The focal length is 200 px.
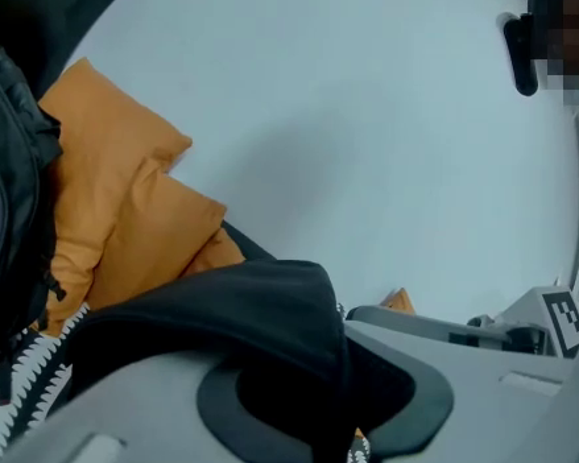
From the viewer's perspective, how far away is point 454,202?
591 mm

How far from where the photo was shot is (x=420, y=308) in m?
0.754

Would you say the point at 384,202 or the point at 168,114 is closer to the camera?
the point at 168,114

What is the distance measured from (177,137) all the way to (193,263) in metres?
0.276

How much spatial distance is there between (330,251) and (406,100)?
0.530m

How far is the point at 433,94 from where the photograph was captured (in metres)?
0.457

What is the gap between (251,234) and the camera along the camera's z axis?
0.561 m

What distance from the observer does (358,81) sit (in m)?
0.444

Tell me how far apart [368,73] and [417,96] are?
179 mm

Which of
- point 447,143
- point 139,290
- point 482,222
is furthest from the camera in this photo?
point 482,222

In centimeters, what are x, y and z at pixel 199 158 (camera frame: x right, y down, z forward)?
(-23.3, -18.3, 48.0)

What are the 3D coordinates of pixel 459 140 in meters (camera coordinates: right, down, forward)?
(0.596, -0.327, 0.511)

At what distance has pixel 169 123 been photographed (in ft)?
1.315

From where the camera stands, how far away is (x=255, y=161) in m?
0.500

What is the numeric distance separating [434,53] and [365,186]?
1.763 ft

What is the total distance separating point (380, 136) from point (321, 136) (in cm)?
18.1

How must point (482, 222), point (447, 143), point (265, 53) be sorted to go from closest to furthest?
point (265, 53) → point (447, 143) → point (482, 222)

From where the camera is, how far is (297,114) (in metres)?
0.469

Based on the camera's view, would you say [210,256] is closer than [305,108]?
Yes

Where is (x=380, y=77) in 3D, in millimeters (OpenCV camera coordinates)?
(249, -448, 441)

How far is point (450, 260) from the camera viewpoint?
26.87 inches

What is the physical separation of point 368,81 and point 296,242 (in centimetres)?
51.6
